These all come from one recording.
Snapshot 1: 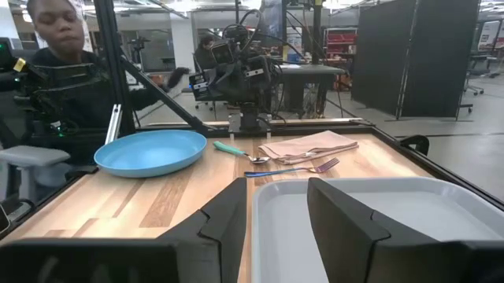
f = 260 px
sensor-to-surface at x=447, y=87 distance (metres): 3.57
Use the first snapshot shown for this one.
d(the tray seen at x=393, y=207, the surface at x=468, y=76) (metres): 4.24
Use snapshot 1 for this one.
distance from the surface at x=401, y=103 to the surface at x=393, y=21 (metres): 1.18
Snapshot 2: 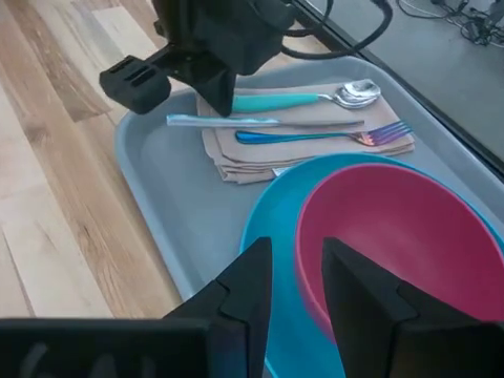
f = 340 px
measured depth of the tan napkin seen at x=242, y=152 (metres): 0.36
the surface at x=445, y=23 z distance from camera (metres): 2.52
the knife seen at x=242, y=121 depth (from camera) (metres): 0.37
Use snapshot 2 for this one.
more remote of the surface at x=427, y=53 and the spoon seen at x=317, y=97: surface at x=427, y=53
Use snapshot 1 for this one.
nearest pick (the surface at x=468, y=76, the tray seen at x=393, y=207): tray seen at x=393, y=207
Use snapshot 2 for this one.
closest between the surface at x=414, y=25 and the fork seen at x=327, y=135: fork seen at x=327, y=135
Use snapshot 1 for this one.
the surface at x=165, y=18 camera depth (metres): 4.33
